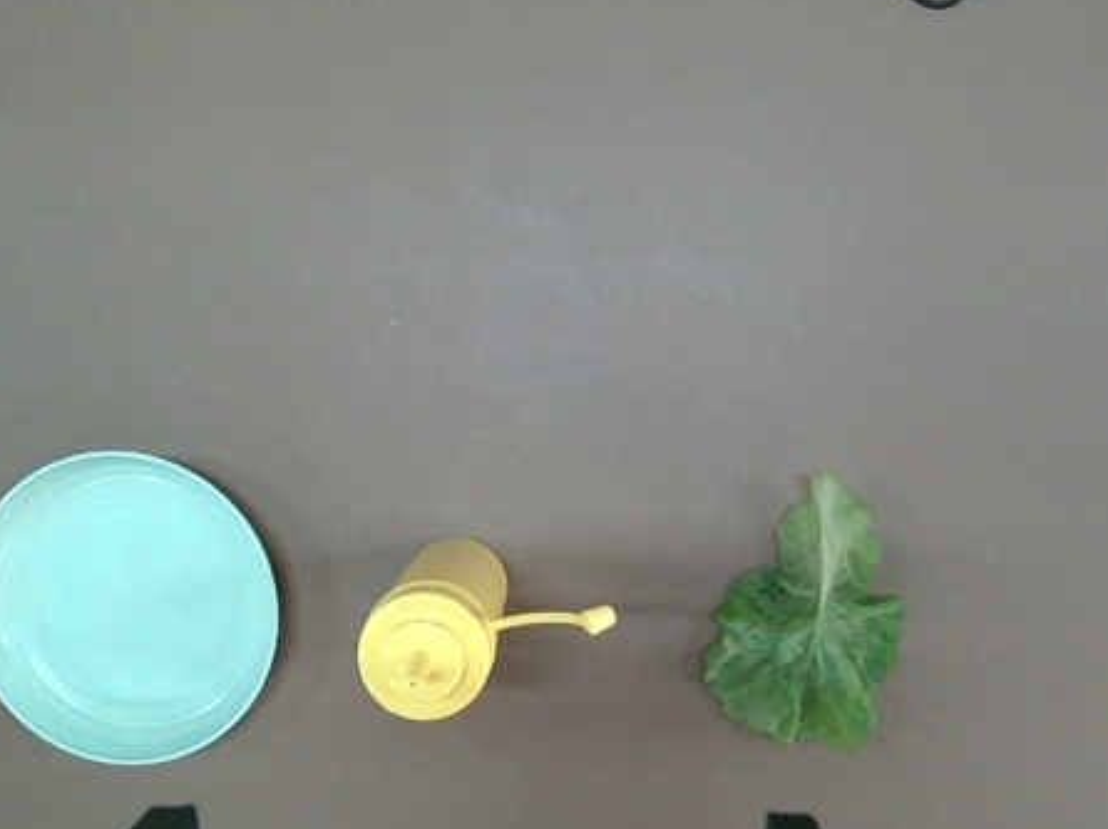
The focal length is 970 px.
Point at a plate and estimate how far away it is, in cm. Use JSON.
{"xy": [120, 594], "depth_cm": 61.1}
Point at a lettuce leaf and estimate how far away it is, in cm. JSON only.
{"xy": [801, 656], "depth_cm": 58.7}
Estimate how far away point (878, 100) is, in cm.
56.7
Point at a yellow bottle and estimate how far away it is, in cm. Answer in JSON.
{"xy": [426, 656], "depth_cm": 44.0}
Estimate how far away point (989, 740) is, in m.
0.61
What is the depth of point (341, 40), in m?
0.57
